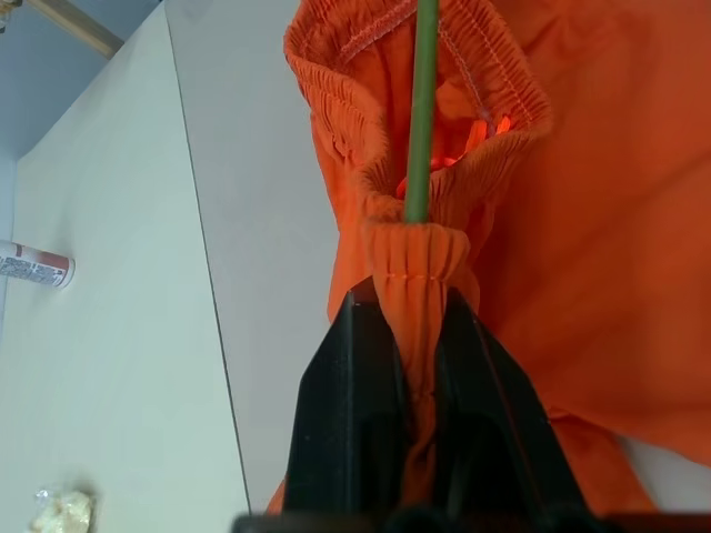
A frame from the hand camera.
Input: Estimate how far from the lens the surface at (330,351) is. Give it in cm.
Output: The surface at (330,351) sits about 6.4 cm away.
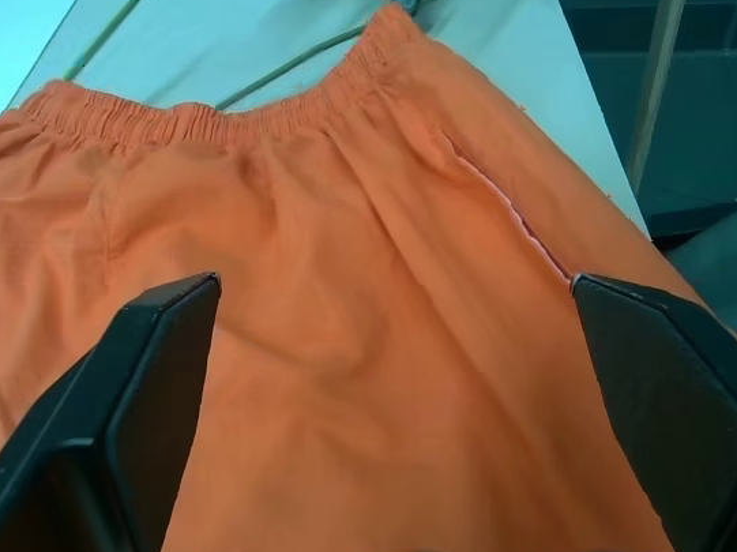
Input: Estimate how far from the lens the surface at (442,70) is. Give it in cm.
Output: The surface at (442,70) sits about 23.0 cm away.
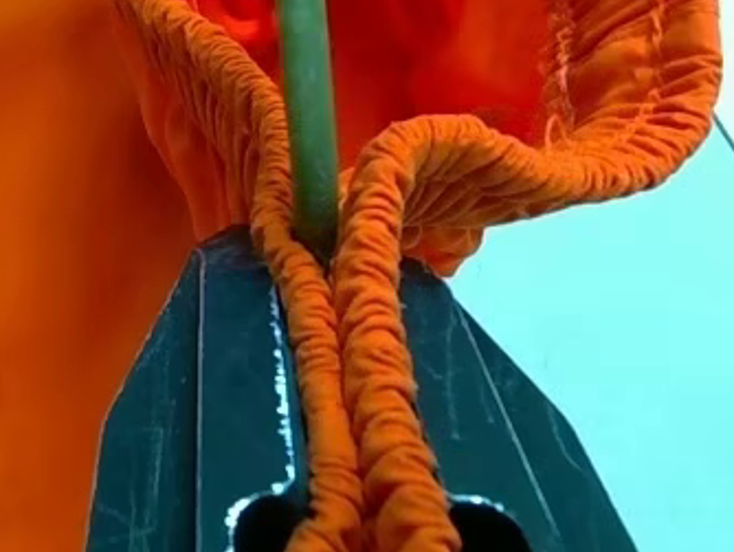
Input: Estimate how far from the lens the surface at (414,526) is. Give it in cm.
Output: The surface at (414,526) sits about 5.8 cm away.
